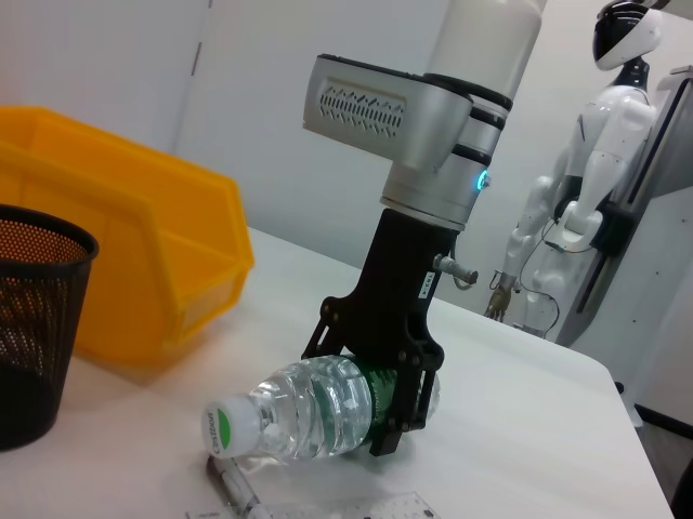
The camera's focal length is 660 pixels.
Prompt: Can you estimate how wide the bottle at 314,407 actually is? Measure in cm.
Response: 5.2 cm

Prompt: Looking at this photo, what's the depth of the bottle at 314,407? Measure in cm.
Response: 36.7 cm

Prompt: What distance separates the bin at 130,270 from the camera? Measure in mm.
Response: 418 mm

